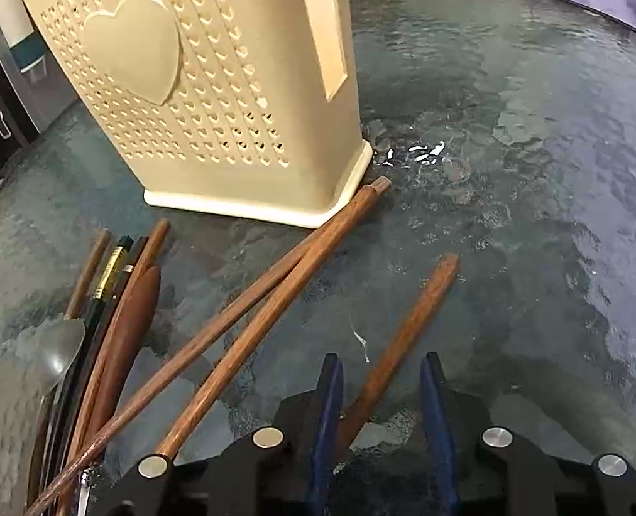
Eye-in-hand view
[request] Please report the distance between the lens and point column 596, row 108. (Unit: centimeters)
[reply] 19.1 centimeters
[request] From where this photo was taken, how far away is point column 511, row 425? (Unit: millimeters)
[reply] 107 millimeters
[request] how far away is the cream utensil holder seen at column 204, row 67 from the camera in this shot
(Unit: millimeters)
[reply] 122 millimeters
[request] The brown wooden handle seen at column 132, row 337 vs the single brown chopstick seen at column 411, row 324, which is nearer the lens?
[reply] the single brown chopstick
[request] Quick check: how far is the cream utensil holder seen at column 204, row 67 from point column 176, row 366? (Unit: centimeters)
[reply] 10.8 centimeters
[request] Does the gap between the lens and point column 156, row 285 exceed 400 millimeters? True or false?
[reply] false
